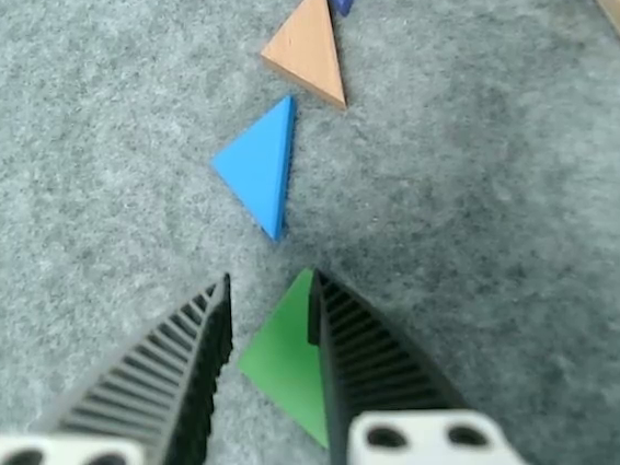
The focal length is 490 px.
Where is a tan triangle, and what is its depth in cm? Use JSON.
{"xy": [301, 51], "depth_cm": 16.3}
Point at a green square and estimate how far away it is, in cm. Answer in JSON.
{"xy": [279, 361], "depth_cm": 14.0}
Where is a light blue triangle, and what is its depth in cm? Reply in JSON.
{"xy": [253, 164], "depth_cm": 16.2}
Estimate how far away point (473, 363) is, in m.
0.134
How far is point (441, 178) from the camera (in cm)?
14.7
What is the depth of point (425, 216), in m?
0.146
